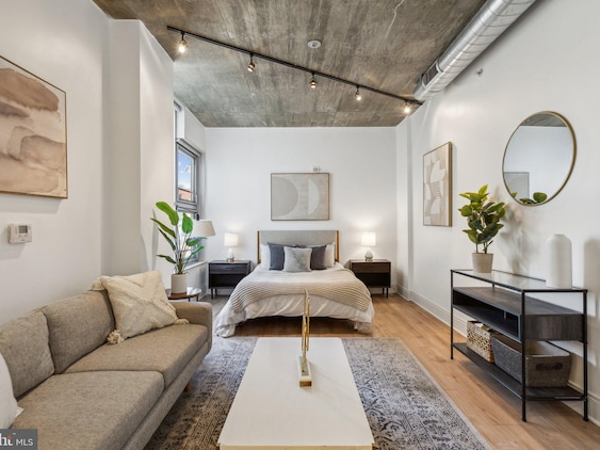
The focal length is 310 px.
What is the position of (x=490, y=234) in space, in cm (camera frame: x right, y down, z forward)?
(162, 8, 259)

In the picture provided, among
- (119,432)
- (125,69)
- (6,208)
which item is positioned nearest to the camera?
(119,432)

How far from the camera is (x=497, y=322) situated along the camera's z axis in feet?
7.47

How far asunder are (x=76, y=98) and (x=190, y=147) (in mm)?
2733

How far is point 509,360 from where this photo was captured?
7.10 feet

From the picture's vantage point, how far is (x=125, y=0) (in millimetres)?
2511

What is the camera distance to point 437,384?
7.86 ft

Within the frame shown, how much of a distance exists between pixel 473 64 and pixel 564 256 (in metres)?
2.27

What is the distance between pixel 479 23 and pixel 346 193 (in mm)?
3309

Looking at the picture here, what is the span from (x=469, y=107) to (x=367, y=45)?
1295mm

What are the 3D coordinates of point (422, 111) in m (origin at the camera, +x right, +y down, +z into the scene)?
(1.81, -1.67, 4.51)

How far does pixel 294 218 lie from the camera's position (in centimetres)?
554

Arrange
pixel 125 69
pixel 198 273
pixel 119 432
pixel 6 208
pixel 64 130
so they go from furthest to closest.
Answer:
pixel 198 273, pixel 125 69, pixel 64 130, pixel 6 208, pixel 119 432

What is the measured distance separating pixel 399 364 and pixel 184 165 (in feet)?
13.7

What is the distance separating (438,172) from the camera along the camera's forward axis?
13.0ft

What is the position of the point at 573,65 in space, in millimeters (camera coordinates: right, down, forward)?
(1852, -1076, 2052)

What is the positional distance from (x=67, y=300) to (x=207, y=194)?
3.76 metres

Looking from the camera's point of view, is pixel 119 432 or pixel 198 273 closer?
pixel 119 432

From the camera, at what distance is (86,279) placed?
2.46 metres

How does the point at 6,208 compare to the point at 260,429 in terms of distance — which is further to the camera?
the point at 6,208

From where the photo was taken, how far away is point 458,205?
3553 millimetres

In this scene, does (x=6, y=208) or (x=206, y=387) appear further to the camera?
(x=206, y=387)

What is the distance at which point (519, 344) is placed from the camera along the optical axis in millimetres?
2373
